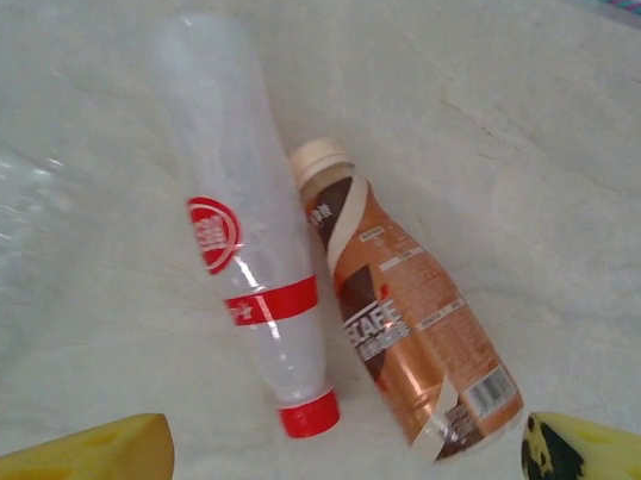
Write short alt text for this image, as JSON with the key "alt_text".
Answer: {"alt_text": "A clear bottle with red markings and a brown coffee bottle lying on a pale surface, with yellow gripper fingers at the bottom edge"}
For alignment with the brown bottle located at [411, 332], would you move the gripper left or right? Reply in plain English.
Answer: The answer is right.
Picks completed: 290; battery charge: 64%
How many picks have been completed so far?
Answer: 290 picks
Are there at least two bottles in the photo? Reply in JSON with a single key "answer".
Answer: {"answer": "yes"}
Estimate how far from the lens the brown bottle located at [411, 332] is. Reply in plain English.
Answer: Estimated at 20.2 centimeters.
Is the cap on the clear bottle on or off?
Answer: The cap is on the bottle.
